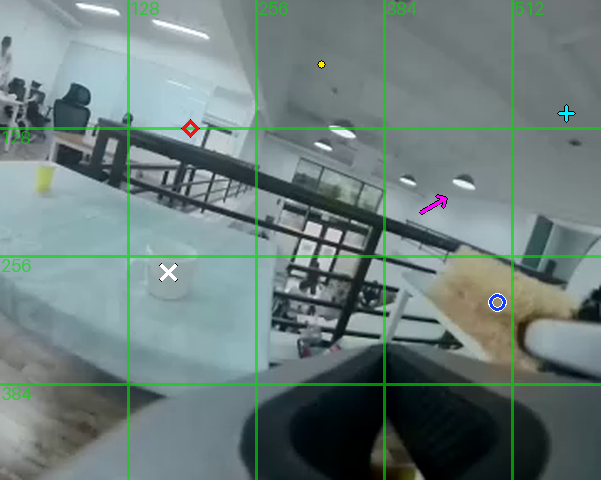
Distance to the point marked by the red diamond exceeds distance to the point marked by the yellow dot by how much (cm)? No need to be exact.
I'd say 88 cm.
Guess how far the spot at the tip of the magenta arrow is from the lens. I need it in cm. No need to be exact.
Looks like 619 cm.
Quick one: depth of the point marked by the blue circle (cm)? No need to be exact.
That's 10 cm.
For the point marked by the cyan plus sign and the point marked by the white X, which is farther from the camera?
Looks like the point marked by the cyan plus sign.
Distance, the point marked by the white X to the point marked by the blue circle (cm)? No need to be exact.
About 55 cm, straight-line.
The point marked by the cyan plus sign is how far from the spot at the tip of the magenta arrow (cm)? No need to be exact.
They're about 414 cm apart.
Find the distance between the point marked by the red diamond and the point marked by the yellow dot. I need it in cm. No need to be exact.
About 287 cm, straight-line.
